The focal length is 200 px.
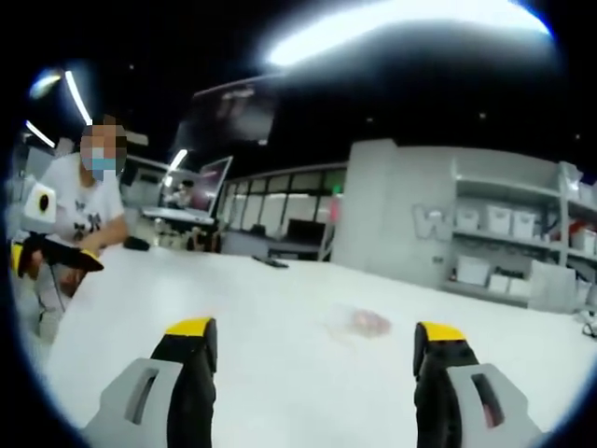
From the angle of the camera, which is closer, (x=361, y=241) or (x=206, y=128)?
(x=206, y=128)

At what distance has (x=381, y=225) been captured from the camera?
8.667 ft

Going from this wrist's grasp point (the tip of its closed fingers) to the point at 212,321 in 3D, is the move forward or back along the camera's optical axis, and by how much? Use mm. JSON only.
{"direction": "back", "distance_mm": 27}

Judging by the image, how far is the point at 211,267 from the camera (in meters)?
0.543

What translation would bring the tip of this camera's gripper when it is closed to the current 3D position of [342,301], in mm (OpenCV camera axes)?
(74, 129, 366)

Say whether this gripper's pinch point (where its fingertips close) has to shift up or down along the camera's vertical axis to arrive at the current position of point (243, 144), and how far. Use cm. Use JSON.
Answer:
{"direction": "up", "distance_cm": 37.8}

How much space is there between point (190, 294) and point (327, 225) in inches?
109.70

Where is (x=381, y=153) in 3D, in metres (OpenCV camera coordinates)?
(1.105, -1.230, 2.797)

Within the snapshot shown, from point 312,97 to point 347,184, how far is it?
1490 millimetres

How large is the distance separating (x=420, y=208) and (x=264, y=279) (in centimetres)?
253.5

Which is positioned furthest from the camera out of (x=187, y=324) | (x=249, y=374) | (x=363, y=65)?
(x=363, y=65)

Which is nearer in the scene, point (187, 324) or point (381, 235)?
point (187, 324)

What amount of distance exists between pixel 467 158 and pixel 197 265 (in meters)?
3.223

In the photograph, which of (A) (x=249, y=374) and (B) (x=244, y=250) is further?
(B) (x=244, y=250)

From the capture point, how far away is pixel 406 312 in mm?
466

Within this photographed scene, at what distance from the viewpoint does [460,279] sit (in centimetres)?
168.6

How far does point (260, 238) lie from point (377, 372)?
241.2 centimetres

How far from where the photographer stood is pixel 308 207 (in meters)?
4.254

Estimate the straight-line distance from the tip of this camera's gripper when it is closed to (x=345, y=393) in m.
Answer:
0.117

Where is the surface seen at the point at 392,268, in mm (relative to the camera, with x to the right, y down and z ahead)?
(1123, 501, 2532)

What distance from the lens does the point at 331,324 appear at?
0.338m

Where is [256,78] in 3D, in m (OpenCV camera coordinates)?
(-0.238, -0.669, 0.649)

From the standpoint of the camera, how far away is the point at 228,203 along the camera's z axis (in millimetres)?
5510

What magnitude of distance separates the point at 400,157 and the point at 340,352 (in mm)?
3104

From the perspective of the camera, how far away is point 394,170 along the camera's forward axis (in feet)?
8.958

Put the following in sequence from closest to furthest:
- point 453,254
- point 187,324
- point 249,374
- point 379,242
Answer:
point 187,324
point 249,374
point 453,254
point 379,242

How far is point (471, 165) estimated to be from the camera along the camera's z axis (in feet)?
6.524
